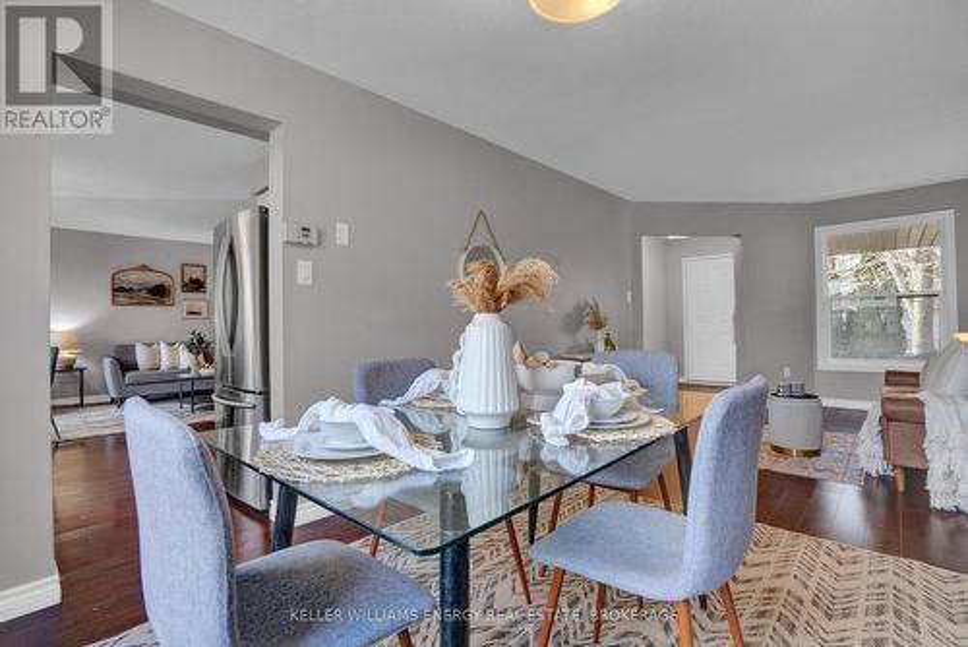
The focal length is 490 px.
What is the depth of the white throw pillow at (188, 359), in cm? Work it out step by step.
Edges: (185, 343), (186, 370)
Real span ≈ 36.3 cm
Span in the image = √((186 - 185)² + (370 - 343)²) = 27 px
Distance = focal length · real span / span in the image = 490 · 36.3 / 27 = 658.8 cm
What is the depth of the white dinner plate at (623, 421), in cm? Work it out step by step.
Edges: (589, 427), (650, 416)
Real span ≈ 17.6 cm
Span in the image = √((650 - 589)² + (427 - 416)²) = 62 px
Distance = focal length · real span / span in the image = 490 · 17.6 / 62 = 139.1 cm
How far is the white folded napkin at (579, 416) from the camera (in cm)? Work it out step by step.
Edges: (542, 438), (626, 384)
Real span ≈ 26.1 cm
Span in the image = √((626 - 542)² + (438 - 384)²) = 100 px
Distance = focal length · real span / span in the image = 490 · 26.1 / 100 = 127.9 cm
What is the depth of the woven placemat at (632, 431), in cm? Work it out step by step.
Edges: (577, 442), (674, 422)
Real span ≈ 26.3 cm
Span in the image = √((674 - 577)² + (442 - 422)²) = 99 px
Distance = focal length · real span / span in the image = 490 · 26.3 / 99 = 130.2 cm
